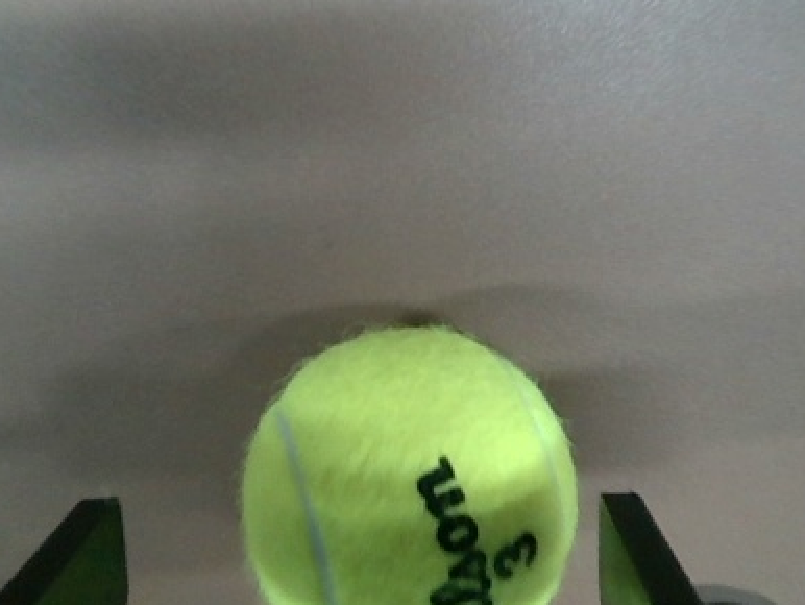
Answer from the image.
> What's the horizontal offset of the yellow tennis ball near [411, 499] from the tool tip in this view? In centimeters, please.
right by 1.0
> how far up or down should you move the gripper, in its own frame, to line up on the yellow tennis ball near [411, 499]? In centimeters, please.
up by 1.5
